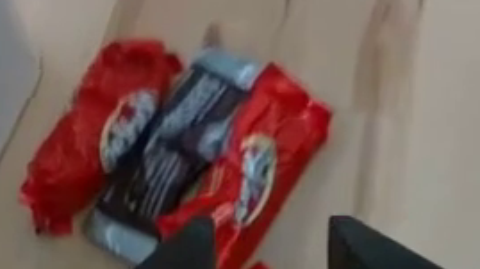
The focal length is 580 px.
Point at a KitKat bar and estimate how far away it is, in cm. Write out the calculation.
Position in the image: (281, 122)
Edges: (222, 155), (285, 199)
Apparent span = √((285 - 222)² + (199 - 155)²) = 77 px
True span ≈ 2.7 cm
Distance from the camera = focal length · true span / apparent span = 580 · 2.7 / 77 = 20.3 cm
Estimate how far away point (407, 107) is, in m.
0.224
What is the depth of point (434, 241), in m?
0.203
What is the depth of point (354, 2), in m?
0.246
